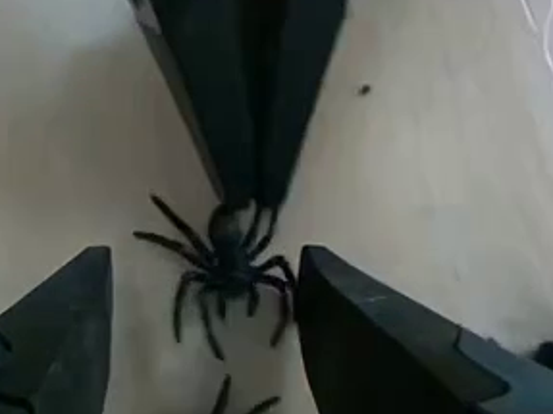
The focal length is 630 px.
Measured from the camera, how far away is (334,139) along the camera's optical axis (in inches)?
5.12

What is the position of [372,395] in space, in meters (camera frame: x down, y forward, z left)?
(0.024, 0.084, -0.012)

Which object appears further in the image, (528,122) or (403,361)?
(528,122)

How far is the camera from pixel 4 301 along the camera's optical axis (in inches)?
4.43

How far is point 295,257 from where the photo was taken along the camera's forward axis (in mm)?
121

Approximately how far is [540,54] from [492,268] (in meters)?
0.048

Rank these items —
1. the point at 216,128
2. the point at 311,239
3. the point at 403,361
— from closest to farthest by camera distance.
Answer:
the point at 403,361 → the point at 216,128 → the point at 311,239

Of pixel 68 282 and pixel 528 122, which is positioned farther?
pixel 528 122

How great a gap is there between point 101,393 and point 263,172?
0.044 metres

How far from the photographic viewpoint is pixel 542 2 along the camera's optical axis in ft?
0.477

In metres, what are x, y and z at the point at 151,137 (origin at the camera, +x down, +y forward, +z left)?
(-0.014, 0.127, 0.026)

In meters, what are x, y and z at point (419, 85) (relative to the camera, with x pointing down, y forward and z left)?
(-0.025, 0.136, -0.029)

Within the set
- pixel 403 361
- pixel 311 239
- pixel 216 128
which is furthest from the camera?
pixel 311 239

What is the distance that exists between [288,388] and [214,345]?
14 mm

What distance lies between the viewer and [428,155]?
131 millimetres

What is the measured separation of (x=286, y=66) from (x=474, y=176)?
50 millimetres

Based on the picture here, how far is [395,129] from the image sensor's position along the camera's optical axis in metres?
0.132

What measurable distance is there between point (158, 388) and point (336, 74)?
2.86 inches

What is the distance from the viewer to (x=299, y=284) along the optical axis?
0.107 metres

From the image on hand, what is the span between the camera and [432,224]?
0.126m

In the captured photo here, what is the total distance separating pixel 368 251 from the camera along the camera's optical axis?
0.403 ft

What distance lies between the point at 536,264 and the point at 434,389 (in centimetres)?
6.2

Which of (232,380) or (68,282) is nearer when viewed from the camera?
(68,282)
